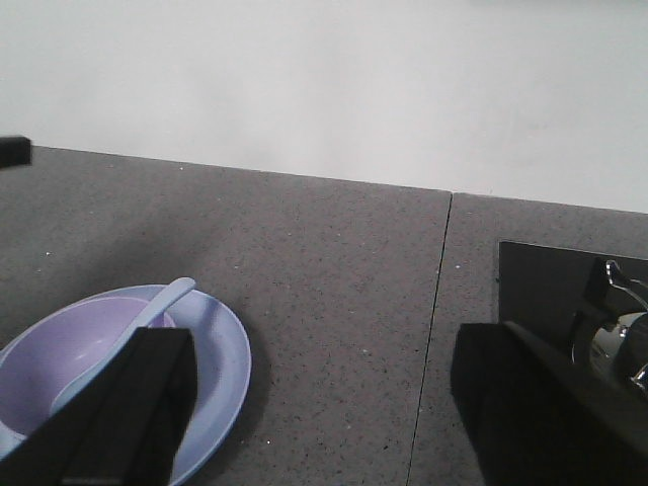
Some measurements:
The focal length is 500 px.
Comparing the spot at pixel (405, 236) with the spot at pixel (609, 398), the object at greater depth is the spot at pixel (405, 236).
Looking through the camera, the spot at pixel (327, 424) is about 16 in away.
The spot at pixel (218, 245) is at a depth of 23 in.
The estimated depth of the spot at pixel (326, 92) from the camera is 25 in.
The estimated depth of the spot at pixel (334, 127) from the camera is 26 in.
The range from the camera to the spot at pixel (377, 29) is 23 in.
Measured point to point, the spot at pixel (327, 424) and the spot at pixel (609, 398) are 14 in apart.
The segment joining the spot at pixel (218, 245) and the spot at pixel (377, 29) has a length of 12 in.
